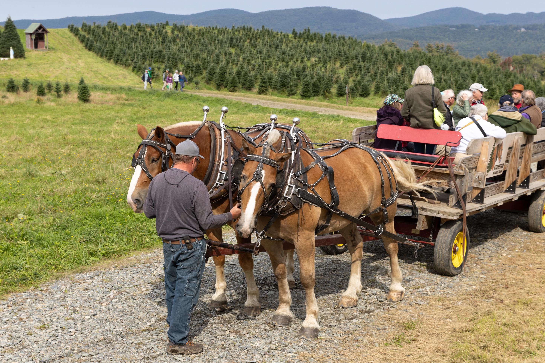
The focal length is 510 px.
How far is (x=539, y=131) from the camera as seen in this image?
29.5ft

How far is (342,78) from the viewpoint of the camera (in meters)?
42.3

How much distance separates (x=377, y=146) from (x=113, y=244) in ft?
15.1

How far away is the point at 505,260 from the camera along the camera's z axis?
7.96 meters

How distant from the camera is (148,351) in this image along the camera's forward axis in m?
4.95

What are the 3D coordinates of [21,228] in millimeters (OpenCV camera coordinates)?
(-4196, 788, 8276)

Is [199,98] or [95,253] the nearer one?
[95,253]

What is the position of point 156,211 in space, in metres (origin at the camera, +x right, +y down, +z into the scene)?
(-1.09, 0.29, 4.70)

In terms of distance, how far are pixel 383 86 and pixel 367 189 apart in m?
34.4

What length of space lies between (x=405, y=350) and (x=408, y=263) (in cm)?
302

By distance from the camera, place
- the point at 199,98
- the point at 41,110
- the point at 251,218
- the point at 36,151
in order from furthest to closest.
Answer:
the point at 199,98, the point at 41,110, the point at 36,151, the point at 251,218

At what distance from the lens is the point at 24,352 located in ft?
16.1

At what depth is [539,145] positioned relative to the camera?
9.10 metres

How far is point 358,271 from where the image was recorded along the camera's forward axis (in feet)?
21.6

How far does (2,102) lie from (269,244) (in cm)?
2751

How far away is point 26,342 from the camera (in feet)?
16.7

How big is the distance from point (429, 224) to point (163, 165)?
14.3 ft

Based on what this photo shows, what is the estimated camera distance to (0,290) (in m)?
6.39

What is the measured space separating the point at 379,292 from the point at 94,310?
363 cm

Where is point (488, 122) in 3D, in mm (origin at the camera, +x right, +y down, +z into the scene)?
(3261, -889, 7811)

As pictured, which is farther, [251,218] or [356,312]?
[356,312]

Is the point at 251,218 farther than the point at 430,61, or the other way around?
the point at 430,61

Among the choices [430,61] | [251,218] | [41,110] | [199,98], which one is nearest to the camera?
[251,218]
